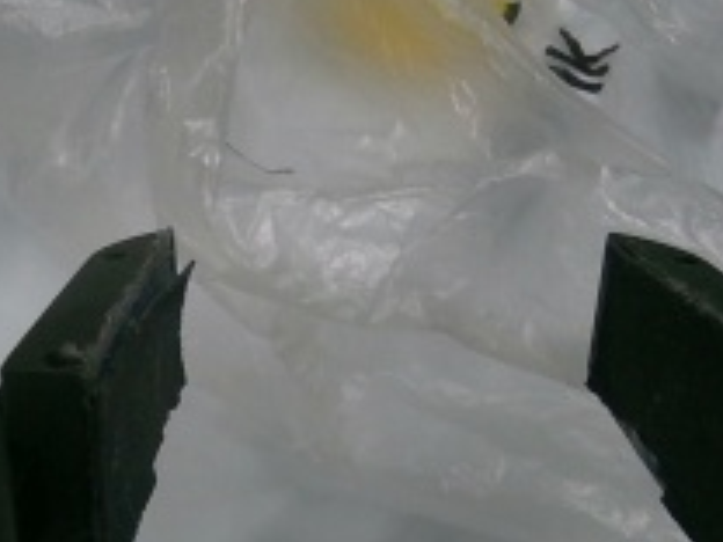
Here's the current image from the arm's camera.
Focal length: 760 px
Of the spot at (22, 154) and the spot at (450, 491), the more remote from the camera is the spot at (22, 154).
The Euclidean distance from the spot at (470, 321) to the spot at (665, 345) measures 13 cm.
The distance from the spot at (283, 415) to the spot at (450, 491) is 5 cm.
Between the spot at (665, 345) and the spot at (470, 321), the object deeper in the scene is the spot at (470, 321).
